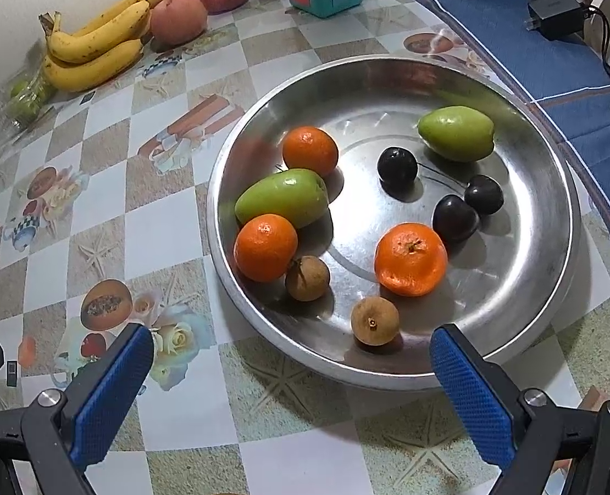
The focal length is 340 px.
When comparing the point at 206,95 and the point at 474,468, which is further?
the point at 206,95

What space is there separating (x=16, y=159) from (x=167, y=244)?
13.20 inches

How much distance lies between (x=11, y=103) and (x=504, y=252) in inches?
24.12

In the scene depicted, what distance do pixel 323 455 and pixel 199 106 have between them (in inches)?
11.71

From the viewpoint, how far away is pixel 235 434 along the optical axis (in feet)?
0.565

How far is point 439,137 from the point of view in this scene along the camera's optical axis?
0.202 m

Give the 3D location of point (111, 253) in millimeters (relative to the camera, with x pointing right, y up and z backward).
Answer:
(-154, -7, -238)

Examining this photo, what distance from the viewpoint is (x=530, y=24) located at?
27.2 cm

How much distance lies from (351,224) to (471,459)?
0.164 m

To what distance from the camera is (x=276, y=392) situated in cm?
18.0

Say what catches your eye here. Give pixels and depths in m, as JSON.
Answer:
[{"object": "steel bowl", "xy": [549, 238], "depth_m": 0.169}]

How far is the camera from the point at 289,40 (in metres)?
0.308

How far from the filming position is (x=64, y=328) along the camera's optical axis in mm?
218

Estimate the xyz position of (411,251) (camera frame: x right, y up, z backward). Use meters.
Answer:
(0.054, -0.002, -0.166)

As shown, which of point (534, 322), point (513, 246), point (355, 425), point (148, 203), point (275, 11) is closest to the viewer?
point (534, 322)

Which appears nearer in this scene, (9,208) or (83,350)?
(83,350)

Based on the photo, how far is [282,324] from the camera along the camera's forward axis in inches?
6.68

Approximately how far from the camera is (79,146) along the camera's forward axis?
0.302m
